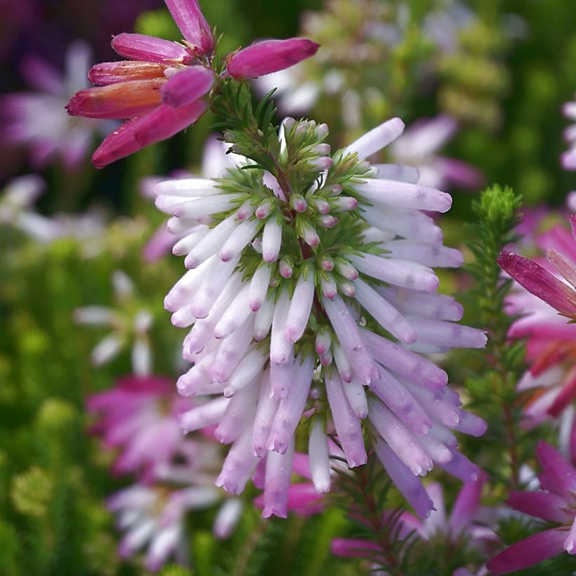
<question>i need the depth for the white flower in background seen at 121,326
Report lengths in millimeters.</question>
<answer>Around 407 mm.</answer>
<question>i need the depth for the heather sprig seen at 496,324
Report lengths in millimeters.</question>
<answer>Around 252 mm.</answer>
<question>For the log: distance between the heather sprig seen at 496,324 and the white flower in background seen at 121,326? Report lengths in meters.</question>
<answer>It comes to 0.186 m.</answer>
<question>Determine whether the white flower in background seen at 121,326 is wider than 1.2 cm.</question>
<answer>Yes</answer>
